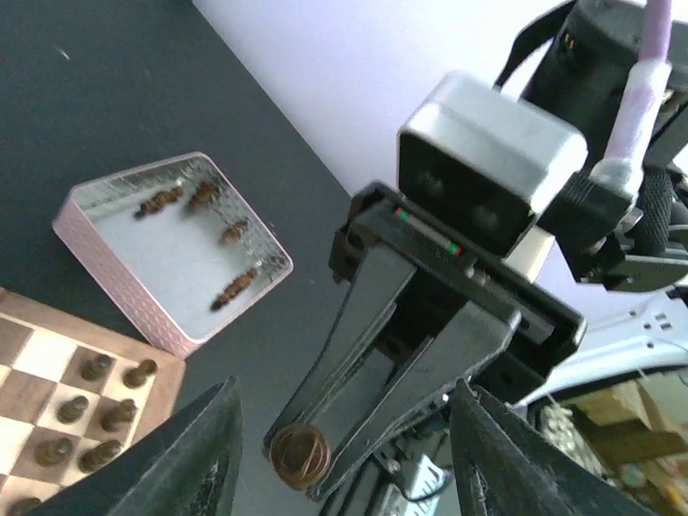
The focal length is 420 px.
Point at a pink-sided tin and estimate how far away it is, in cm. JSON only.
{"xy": [163, 263], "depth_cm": 43.1}
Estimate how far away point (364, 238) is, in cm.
16.6
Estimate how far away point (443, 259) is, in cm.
15.8
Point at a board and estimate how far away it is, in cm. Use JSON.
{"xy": [46, 344], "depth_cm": 30.4}
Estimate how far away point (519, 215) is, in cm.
11.0
